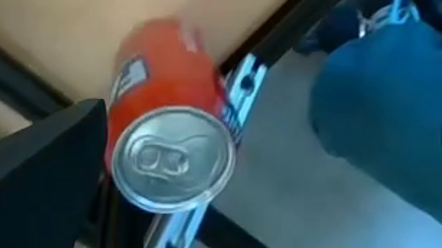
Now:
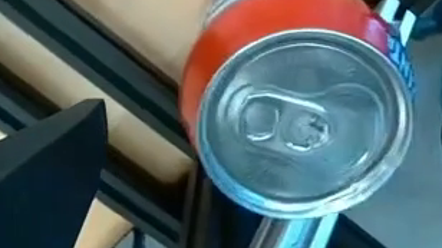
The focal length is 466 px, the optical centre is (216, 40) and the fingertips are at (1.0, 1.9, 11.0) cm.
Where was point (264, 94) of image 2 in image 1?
[152, 142]
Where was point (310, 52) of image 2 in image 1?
[179, 118]
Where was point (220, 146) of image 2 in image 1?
[126, 172]
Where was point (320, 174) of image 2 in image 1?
[184, 186]
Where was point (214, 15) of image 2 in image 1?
[123, 90]
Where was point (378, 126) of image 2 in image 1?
[216, 160]
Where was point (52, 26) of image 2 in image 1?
out of view
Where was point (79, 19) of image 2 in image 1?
[14, 69]
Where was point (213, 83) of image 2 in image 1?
[122, 136]
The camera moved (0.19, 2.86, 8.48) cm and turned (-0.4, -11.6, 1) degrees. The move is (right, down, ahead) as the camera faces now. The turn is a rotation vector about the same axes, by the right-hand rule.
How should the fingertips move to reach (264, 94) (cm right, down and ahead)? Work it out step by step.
Match in image 1: (152, 142)
Lens distortion: small
Without the rotation = (152, 142) rotated by (0.4, 11.6, -1) degrees = (249, 138)
Shift in y = 138 - 94 = 44 px
Pixels from centre = 138 - 40 = 98 px
Depth = (focal length * move down - pixels from centre * move ahead) / shift = (466 * 2.86 - 98 * 8.48) / 44 = (1332.76 - 831.04) / 44 = 501.72 / 44 = 11.4 cm
Right of the camera = (x - centre x) * depth / focal length = (264 - 216) * 11.4 / 466 = 1.2 cm
Down from the camera = (y - centre y) * depth / focal length = (94 - 40) * 11.4 / 466 = 1.3 cm
From the fingertips = (right, down, depth) - fingertips = (1.2, 1.3, 11.4) - (1.0, 1.9, 11.0) = (0.2, -0.6, 0.4) cm
Between the fingers? maybe
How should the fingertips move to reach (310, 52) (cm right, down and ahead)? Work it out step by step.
Match in image 1: (179, 118)
Lens distortion: small
Without the rotation = (179, 118) rotated by (0.4, 11.6, -1) degrees = (275, 115)
Shift in y = 115 - 52 = 63 px
Pixels from centre = 115 - 40 = 75 px
Depth = (focal length * move down - pixels from centre * move ahead) / shift = (466 * 2.86 - 75 * 8.48) / 63 = (1332.76 - 636) / 63 = 696.76 / 63 = 11.1 cm
Right of the camera = (x - centre x) * depth / focal length = (310 - 216) * 11.1 / 466 = 2.2 cm
Down from the camera = (y - centre y) * depth / focal length = (52 - 40) * 11.1 / 466 = 0.3 cm
From the fingertips = (right, down, depth) - fingertips = (2.2, 0.3, 11.1) - (1.0, 1.9, 11.0) = (1.2, -1.6, 0.1) cm
Between the fingers? maybe
